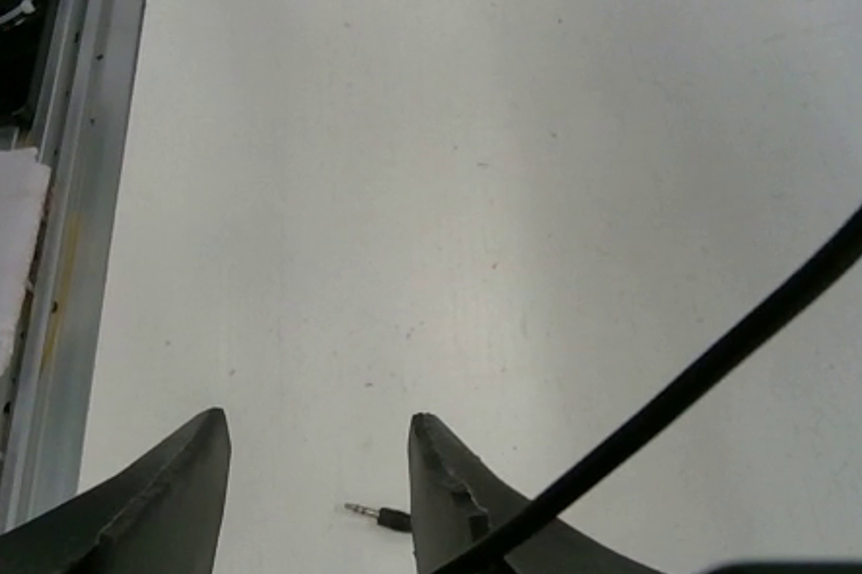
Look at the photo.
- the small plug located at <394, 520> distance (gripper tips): 0.183 m
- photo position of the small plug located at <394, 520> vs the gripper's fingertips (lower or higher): lower
